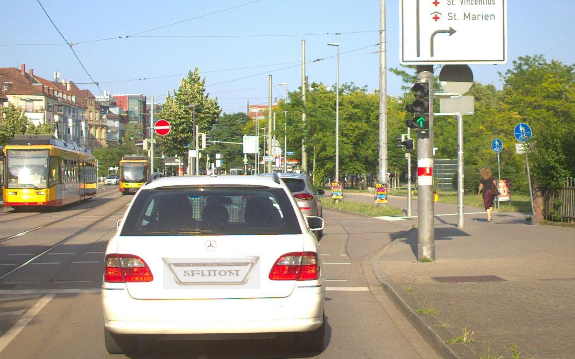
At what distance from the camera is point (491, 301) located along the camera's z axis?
1241 centimetres

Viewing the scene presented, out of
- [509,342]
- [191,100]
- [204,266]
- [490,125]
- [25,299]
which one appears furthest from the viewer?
[490,125]

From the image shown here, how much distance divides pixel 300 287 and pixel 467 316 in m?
3.31

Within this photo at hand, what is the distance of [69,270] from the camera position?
60.2 feet

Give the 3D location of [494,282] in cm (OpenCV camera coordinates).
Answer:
(278, 137, 1564)

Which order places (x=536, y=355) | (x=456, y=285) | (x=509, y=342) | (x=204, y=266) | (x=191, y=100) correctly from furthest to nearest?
(x=191, y=100) > (x=456, y=285) > (x=509, y=342) > (x=536, y=355) > (x=204, y=266)

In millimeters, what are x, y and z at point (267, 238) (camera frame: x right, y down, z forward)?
(-149, 426, 8546)

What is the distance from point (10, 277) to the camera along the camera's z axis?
17.4 metres

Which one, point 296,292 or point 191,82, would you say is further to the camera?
point 191,82

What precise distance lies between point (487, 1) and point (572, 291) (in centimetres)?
746

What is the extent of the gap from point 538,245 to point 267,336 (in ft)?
50.0

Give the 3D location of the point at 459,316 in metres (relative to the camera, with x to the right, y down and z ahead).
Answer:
(1.66, 1.31, 11.22)

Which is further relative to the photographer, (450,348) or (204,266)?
(450,348)

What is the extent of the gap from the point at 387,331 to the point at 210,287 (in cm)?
325

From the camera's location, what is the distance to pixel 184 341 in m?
8.28

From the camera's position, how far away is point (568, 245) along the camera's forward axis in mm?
22328

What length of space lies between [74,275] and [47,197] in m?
34.3

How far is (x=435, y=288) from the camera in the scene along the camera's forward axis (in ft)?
46.1

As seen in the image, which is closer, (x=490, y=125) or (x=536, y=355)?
(x=536, y=355)

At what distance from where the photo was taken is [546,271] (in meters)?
17.2

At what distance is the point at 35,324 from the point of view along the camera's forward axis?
11.7 metres

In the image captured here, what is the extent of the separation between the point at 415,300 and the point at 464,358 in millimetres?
3980

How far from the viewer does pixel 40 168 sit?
173 feet
